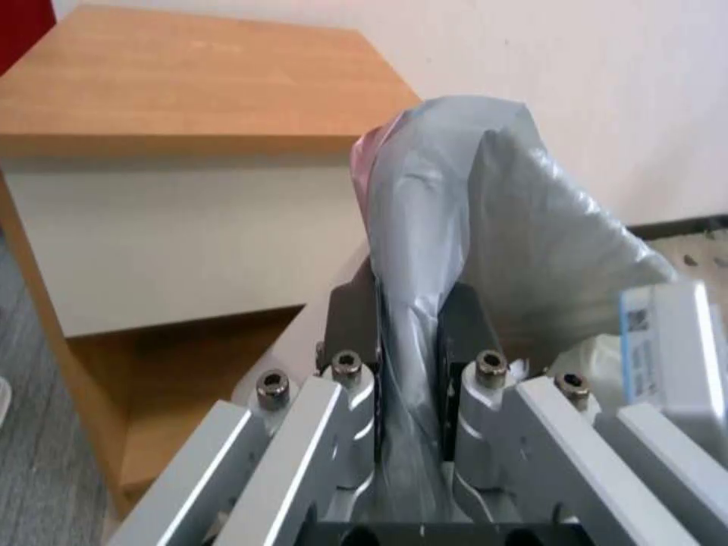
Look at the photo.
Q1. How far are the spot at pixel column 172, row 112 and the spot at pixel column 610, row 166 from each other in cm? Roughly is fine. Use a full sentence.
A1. Going straight from the spot at pixel column 172, row 112 to the spot at pixel column 610, row 166 covers 115 centimetres.

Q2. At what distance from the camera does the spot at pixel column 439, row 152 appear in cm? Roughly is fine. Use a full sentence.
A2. In camera coordinates, the spot at pixel column 439, row 152 has a depth of 11 centimetres.

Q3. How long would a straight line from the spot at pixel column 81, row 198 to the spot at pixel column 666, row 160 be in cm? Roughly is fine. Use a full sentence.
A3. The Euclidean distance from the spot at pixel column 81, row 198 to the spot at pixel column 666, row 160 measures 144 centimetres.

